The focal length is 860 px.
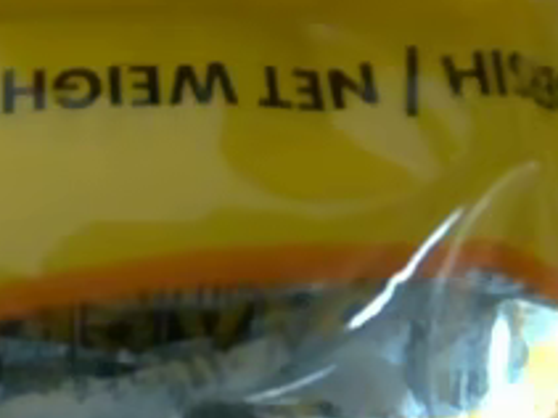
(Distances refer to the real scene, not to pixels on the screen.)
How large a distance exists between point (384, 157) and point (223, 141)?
1.3cm

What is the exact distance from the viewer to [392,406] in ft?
0.259

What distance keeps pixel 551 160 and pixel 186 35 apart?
0.032 metres

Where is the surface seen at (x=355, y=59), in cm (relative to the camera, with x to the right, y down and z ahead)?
(0.5, -1.2, 6.9)

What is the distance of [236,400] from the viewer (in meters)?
0.073

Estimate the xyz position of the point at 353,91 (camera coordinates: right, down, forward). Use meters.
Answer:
(0.005, -0.009, 0.069)

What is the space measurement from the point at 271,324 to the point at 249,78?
20mm

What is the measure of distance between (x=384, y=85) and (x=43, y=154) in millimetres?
27

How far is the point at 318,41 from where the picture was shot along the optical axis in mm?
69

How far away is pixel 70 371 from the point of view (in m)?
0.066

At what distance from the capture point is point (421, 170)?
0.071 meters

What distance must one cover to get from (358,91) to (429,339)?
22 millimetres

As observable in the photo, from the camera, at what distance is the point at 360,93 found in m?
0.069

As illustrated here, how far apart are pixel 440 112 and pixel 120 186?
26mm

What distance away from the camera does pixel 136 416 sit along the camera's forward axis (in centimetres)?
7.0

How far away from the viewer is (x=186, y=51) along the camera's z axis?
0.064 meters

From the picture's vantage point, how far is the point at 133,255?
6.3cm

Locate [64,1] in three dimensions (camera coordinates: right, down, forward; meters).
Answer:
(-0.016, -0.016, 0.062)
